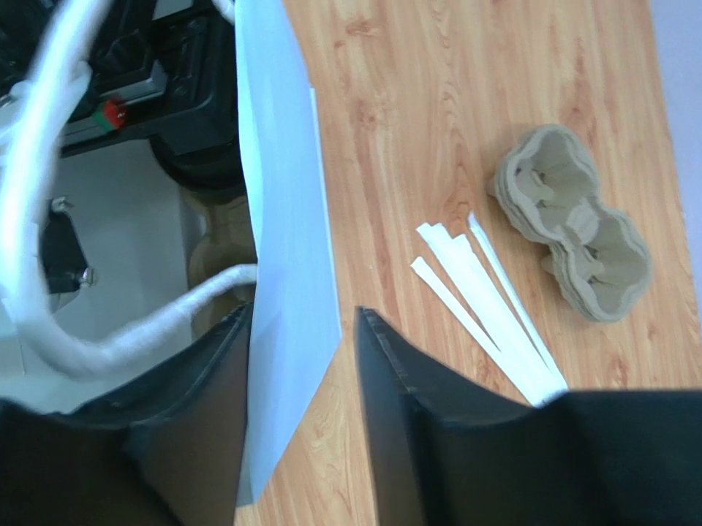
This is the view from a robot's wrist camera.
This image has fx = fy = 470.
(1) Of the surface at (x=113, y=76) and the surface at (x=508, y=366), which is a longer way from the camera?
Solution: surface at (x=508, y=366)
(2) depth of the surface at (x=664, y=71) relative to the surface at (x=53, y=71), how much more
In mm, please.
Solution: 516
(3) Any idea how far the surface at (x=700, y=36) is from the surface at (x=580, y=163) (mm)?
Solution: 263
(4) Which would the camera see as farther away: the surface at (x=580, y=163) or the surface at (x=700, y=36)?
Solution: surface at (x=700, y=36)
